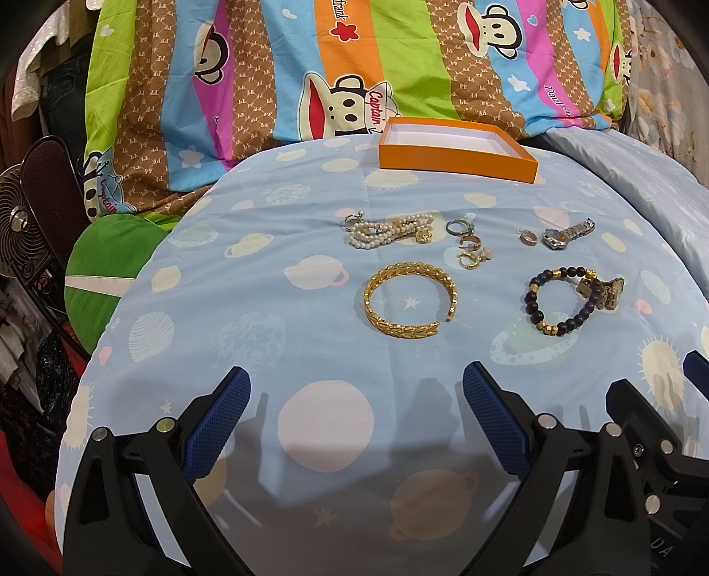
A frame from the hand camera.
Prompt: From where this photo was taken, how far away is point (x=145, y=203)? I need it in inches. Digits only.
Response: 17.1

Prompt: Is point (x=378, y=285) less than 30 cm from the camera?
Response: Yes

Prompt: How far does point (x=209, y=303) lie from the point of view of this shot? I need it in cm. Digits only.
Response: 18.1

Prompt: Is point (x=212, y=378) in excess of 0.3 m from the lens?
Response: No

